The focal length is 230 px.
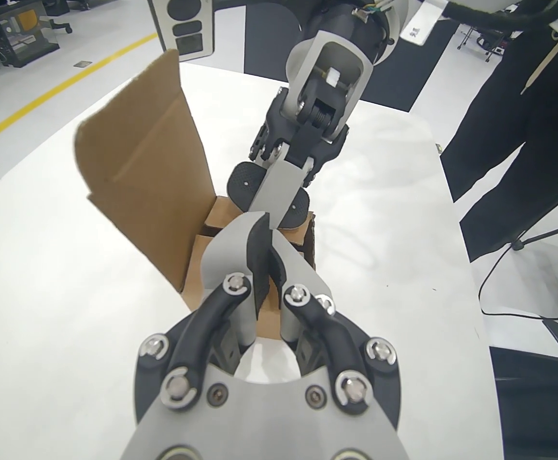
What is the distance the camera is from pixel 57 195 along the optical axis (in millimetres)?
254

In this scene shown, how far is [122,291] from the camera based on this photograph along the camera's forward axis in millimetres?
206

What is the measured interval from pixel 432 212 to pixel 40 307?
0.460m

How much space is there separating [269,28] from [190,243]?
1036mm

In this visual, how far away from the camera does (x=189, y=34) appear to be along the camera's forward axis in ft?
0.429

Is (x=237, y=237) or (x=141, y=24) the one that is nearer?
(x=237, y=237)

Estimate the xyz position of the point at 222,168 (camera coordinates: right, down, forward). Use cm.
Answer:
(-7.8, -8.5, 31.8)

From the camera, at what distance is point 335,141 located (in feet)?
0.464

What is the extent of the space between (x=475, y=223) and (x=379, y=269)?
0.743 m

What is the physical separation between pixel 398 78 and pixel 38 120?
200.8 cm

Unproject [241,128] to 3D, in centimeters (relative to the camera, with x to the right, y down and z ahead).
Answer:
(-6.2, -16.6, 37.5)

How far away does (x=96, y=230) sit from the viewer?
0.778ft

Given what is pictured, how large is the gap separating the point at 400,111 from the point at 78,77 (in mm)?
2341

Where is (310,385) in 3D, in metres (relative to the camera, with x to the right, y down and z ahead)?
(0.009, 0.042, 0.060)

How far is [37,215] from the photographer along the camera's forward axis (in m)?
0.236

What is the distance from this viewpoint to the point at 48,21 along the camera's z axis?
187.0 centimetres

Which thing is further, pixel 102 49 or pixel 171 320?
pixel 102 49

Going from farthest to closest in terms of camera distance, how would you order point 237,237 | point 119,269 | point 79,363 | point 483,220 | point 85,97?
1. point 85,97
2. point 483,220
3. point 119,269
4. point 79,363
5. point 237,237

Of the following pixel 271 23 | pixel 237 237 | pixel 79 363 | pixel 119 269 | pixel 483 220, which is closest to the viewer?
pixel 237 237

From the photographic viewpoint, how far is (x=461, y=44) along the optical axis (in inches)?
157.08

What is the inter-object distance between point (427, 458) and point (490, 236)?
817 millimetres

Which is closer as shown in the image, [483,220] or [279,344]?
[279,344]

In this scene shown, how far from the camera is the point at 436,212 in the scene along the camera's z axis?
32.2 centimetres
